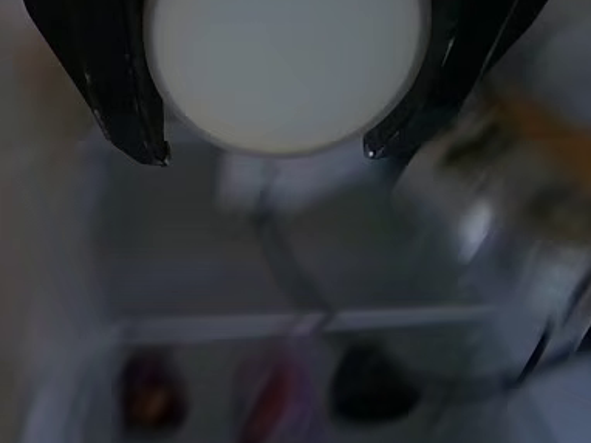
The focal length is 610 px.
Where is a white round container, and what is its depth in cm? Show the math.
Position in the image: (288, 6)
Edge pixels: (147, 1), (429, 1)
Size in pixels = 429 - 147 = 282 px
Physical size ~ 3.3 cm
Depth = focal length * physical size / size in pixels = 610 * 3.3 / 282 = 7.1 cm
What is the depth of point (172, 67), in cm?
7.6
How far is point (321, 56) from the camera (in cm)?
7.5
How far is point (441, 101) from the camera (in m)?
0.084
